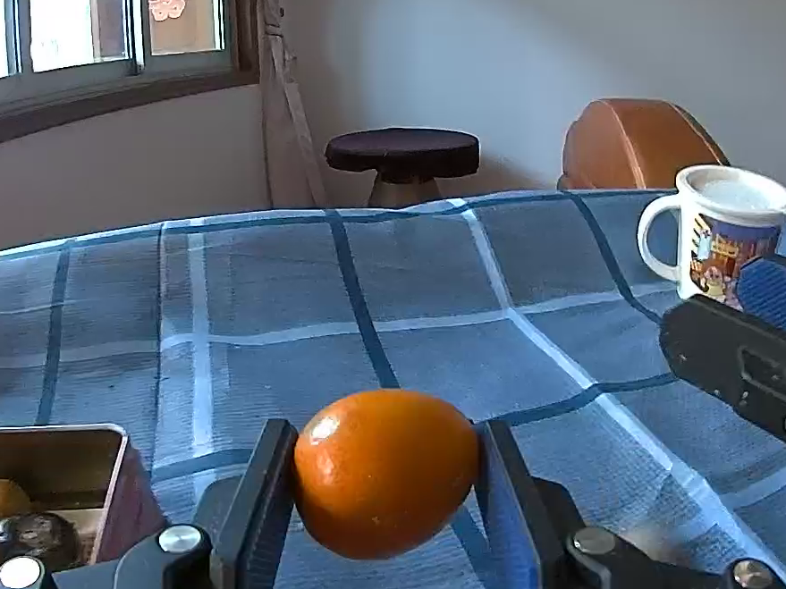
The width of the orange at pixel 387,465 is 1.4 inches.
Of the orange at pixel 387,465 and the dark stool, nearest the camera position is the orange.
